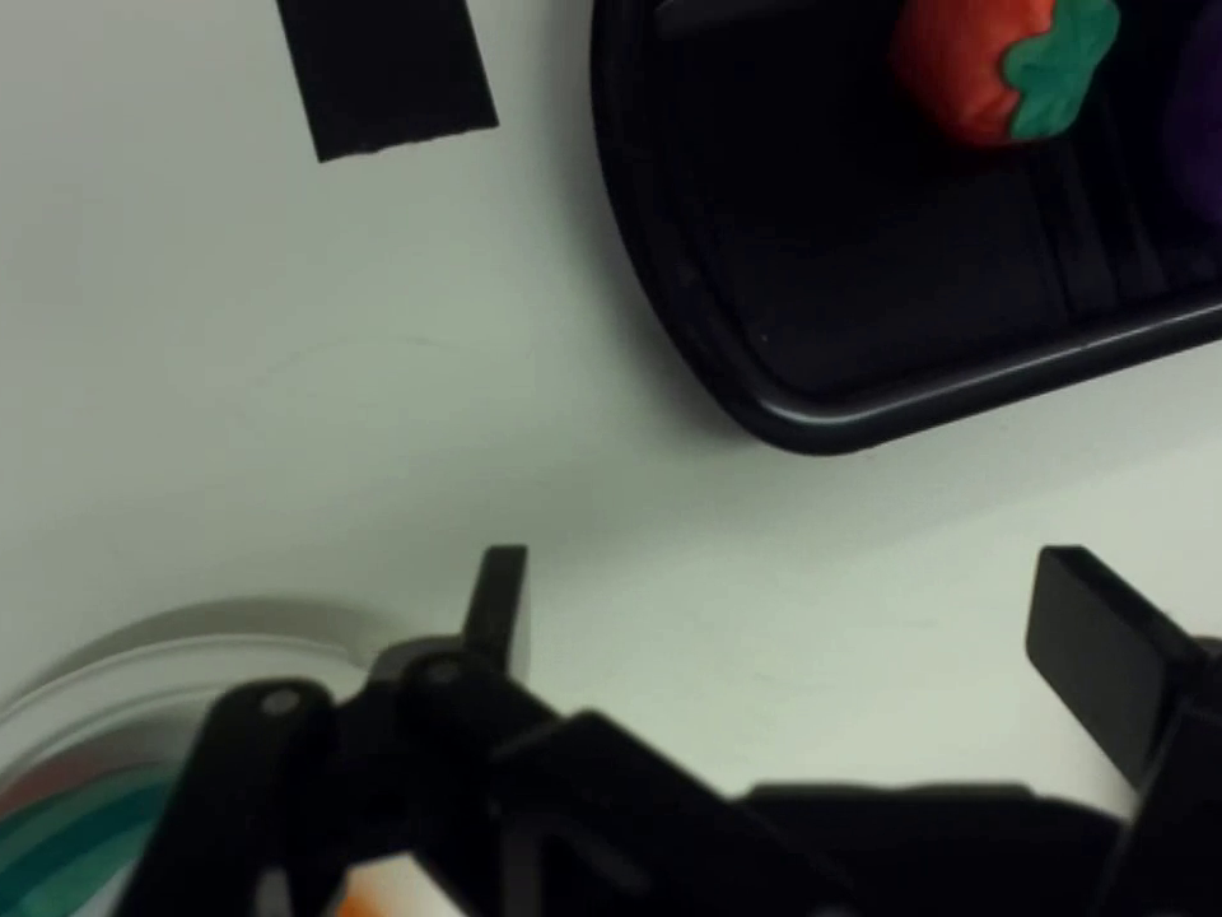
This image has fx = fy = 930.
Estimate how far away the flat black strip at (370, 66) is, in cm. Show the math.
Physical size ~ 5.0 cm
Edges: (297, 82), (477, 45)
Size in pixels = sqrt((477 - 297)**2 + (82 - 45)**2) = 184 px
Distance = focal length * physical size / size in pixels = 930 * 5.0 / 184 = 25.3 cm
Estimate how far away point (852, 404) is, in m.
0.240
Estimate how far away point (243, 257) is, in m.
0.247
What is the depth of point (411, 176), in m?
0.255
